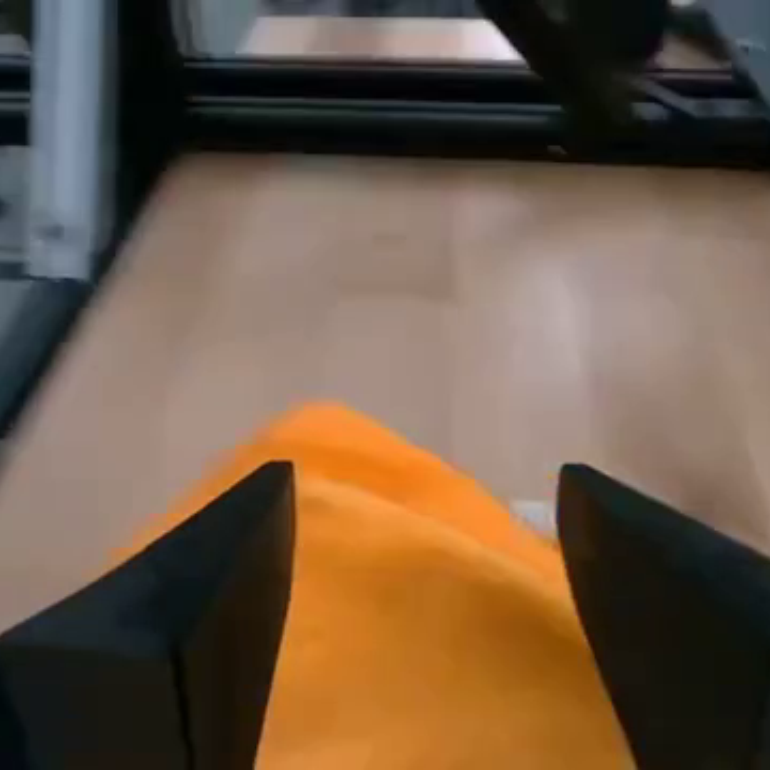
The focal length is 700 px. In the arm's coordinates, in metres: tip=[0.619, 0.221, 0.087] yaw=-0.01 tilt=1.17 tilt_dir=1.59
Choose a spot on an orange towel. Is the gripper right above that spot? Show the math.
Orange towel: pixel (437, 666)
Where the gripper would land: (441, 699)
Gap right in the picture ≈ -0.001 m
Gap up in the picture ≈ 0.006 m
Picture right, in the arm's axes = (cos(yaw), sin(yaw)) = (cos(-0.01), sin(-0.01)) = (1.000, -0.010)
Picture up, in the arm's axes = (-sin(yaw), cos(yaw)) = (0.010, 1.000)
Move = gap right × picture right + gap up × picture up = -0.001 × (1.000, -0.010) + 0.006 × (0.010, 1.000) = (-0.001, 0.006) m
New position = tip + move = (0.619, 0.221) + (-0.001, 0.006) = (0.618, 0.227) m
Length of the move = √((-0.001)² + 0.006²) = 0.006 m
Lined up (within 0.02 m)? 0.006 < 0.02, so yes
